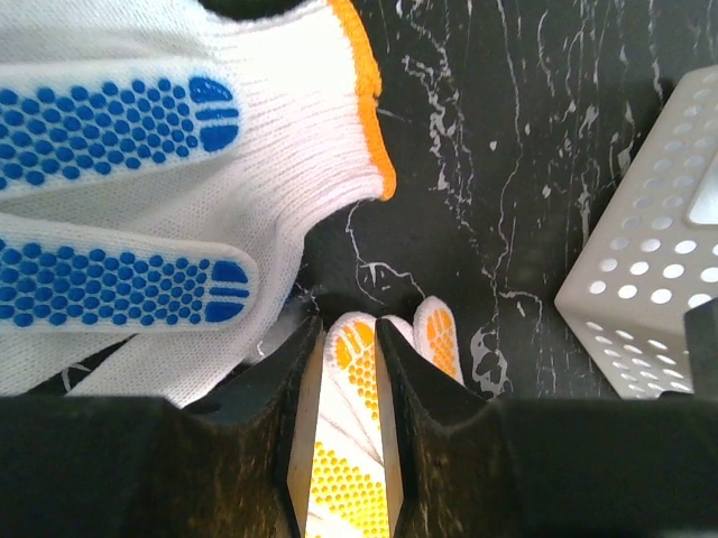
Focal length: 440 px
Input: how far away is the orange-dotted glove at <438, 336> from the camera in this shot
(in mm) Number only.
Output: 188
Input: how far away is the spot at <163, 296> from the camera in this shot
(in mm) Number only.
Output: 126
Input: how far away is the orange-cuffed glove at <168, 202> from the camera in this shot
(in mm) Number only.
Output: 127
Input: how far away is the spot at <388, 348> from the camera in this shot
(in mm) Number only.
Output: 113
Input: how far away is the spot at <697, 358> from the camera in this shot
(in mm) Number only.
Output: 117
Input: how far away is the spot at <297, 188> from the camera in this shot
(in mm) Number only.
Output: 147
